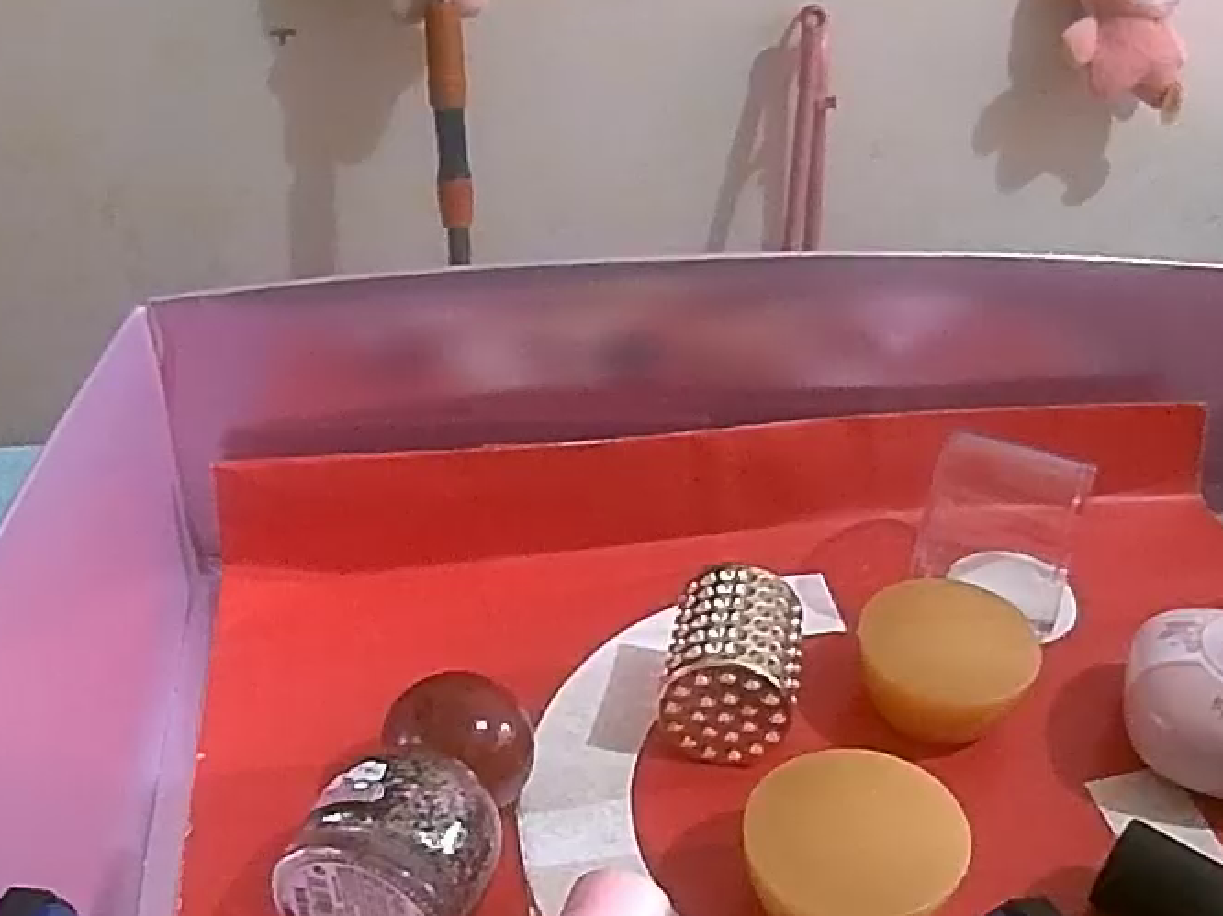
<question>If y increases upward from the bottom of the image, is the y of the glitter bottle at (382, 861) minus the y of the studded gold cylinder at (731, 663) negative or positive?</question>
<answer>negative</answer>
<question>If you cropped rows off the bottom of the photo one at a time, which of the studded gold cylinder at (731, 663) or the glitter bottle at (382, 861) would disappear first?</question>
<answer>the glitter bottle</answer>
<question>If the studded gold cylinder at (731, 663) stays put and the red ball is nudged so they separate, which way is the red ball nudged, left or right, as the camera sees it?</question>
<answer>left</answer>
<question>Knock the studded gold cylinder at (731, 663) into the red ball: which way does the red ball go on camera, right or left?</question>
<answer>left</answer>
